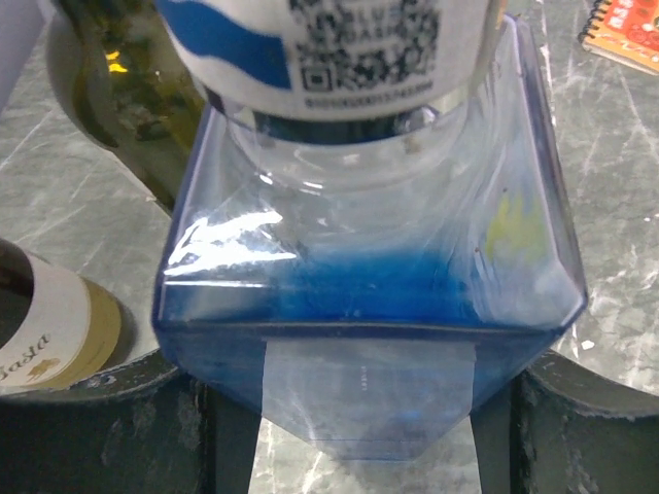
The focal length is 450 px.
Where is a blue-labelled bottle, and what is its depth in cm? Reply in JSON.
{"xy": [370, 278], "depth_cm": 6.3}
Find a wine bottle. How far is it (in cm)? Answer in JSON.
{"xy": [36, 316], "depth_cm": 23.4}
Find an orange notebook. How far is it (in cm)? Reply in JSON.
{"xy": [631, 33], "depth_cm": 42.6}
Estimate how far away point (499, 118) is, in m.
0.076
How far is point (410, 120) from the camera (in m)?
0.063
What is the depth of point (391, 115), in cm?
6.1
